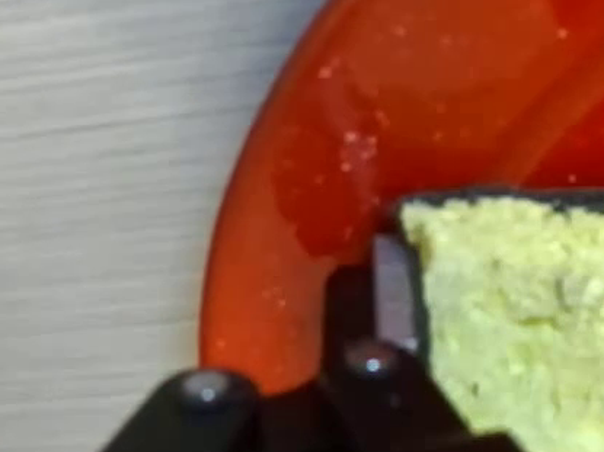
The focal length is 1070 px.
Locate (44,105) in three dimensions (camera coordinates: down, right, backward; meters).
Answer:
(-0.020, -0.043, -0.181)

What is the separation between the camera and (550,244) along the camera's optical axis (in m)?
0.15

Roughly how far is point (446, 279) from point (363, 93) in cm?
2.9

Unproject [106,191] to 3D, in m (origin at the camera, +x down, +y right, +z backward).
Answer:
(-0.006, -0.034, -0.190)

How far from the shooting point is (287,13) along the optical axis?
0.541ft

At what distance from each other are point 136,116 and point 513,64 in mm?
65

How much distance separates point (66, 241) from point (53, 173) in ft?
0.05

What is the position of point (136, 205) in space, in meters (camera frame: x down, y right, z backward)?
(-0.004, -0.029, -0.191)

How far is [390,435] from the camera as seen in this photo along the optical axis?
0.367ft

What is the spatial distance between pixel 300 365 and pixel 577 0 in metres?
0.08

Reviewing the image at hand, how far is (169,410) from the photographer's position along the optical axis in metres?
0.12

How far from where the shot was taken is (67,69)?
0.18 metres

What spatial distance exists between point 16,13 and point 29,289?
0.06m

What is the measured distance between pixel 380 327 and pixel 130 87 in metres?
0.07

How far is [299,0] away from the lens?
0.16 meters

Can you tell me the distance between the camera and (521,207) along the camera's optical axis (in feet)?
0.49

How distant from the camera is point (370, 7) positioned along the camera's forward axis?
14.5 centimetres

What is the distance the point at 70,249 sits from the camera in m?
0.20
